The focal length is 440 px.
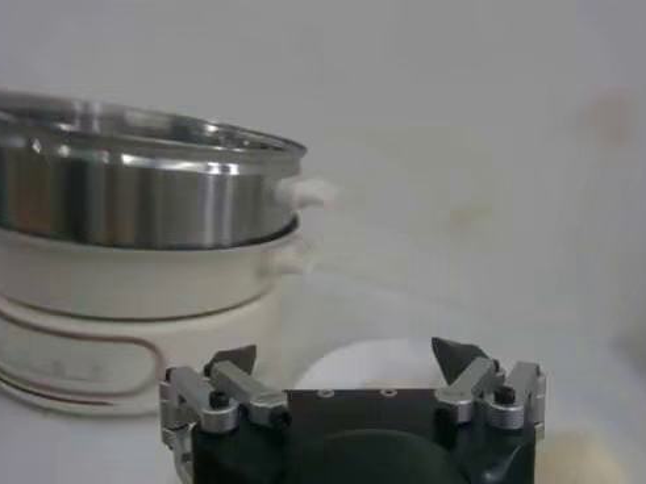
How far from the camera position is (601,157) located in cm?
57.9

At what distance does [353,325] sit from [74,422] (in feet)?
1.193

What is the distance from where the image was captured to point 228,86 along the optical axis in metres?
0.712

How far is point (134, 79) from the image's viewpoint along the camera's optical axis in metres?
0.753

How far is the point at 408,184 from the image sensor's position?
2.164 feet

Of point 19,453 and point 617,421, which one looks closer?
point 19,453

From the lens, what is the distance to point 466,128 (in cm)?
62.0

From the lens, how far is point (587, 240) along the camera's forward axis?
60.5cm

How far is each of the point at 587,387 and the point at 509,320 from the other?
137 mm

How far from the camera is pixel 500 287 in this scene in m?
0.651

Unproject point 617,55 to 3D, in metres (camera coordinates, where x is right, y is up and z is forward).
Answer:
(0.378, 0.239, 0.551)

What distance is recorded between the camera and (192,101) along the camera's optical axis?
731mm

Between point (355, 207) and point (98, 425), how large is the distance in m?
0.476

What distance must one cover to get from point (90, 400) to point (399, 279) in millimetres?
494

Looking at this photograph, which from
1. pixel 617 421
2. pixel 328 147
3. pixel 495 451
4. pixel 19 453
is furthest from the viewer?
pixel 328 147

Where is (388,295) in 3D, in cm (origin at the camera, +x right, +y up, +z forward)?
(10.7, -8.7, 70.3)

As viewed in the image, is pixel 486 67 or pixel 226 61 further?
pixel 226 61

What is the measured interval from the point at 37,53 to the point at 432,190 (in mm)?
739

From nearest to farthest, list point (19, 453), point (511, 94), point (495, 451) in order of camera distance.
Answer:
point (495, 451)
point (19, 453)
point (511, 94)

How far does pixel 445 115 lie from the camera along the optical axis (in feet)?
2.051

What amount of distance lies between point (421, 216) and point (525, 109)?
204mm

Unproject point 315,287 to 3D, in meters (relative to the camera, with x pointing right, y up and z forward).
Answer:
(-0.012, -0.069, 0.660)

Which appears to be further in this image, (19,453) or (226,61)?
(226,61)
